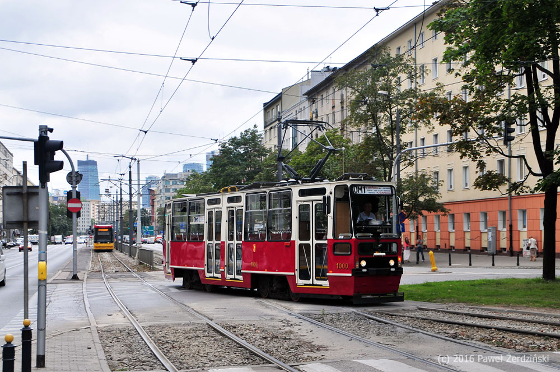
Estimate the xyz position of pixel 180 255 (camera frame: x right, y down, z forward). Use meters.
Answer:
(-3.44, 2.39, 23.00)

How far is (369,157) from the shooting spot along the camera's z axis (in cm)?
3784

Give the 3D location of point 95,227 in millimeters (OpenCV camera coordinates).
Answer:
(-20504, 4574, 73812)

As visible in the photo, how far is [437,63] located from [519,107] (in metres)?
30.5

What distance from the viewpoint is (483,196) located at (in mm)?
48531

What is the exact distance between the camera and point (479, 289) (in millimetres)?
19141

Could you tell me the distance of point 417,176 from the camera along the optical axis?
42.8 meters

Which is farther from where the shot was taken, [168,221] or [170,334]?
[168,221]

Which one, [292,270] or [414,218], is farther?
[414,218]

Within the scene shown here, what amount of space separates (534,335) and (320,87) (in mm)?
64619

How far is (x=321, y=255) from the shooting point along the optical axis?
16.3 m

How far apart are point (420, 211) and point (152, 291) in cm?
2377

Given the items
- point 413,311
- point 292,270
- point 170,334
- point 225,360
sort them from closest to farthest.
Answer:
point 225,360, point 170,334, point 413,311, point 292,270

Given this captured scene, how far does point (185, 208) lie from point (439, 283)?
8966 mm

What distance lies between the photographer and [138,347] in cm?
1064

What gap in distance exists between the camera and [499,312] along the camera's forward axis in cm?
1388

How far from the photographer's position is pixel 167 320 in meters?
14.0

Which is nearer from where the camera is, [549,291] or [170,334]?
[170,334]

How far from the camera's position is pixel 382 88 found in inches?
1471

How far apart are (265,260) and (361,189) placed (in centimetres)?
374

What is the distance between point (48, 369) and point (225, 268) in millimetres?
11824

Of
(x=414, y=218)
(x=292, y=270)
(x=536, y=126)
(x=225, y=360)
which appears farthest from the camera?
(x=414, y=218)

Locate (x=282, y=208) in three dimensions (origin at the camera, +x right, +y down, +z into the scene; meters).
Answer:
(0.07, 0.59, 17.75)
